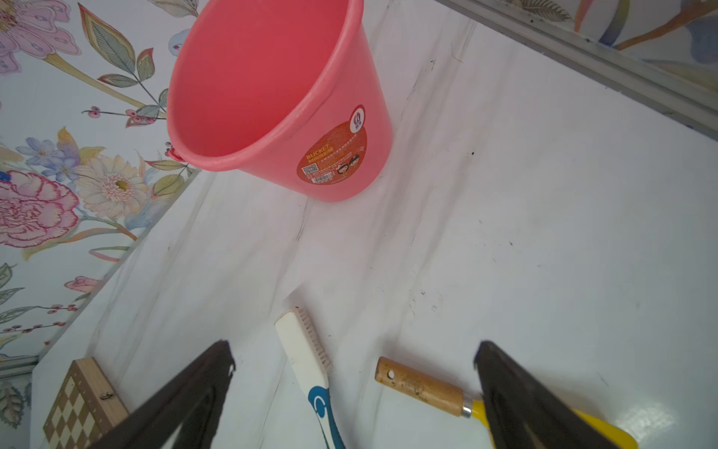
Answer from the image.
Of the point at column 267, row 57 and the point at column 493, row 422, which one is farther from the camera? the point at column 267, row 57
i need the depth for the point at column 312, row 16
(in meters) 0.28 metres
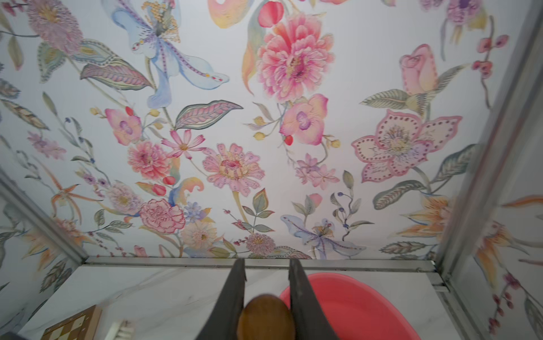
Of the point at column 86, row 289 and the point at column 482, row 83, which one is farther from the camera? the point at column 86, row 289
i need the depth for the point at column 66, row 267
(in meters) 0.70 metres
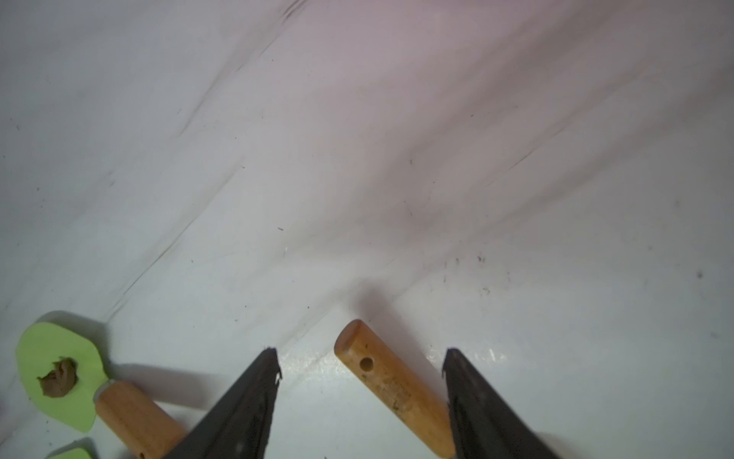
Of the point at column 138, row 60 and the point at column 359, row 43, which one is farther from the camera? the point at column 138, row 60
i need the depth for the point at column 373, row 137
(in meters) 0.15 metres
